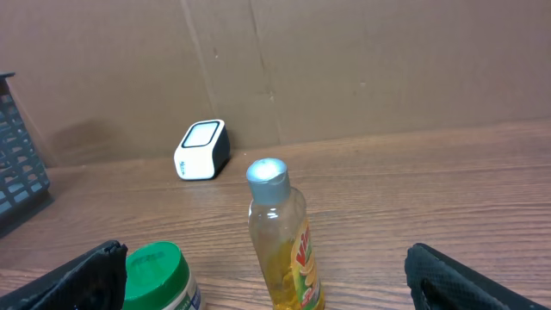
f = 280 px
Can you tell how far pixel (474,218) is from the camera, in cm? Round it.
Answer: 33 cm
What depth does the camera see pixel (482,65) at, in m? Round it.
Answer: 0.50 m
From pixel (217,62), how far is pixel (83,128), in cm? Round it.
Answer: 48 cm
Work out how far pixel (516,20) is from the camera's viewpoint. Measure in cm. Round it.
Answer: 46 cm
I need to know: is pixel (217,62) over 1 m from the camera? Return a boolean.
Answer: False
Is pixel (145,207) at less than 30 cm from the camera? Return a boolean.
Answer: False
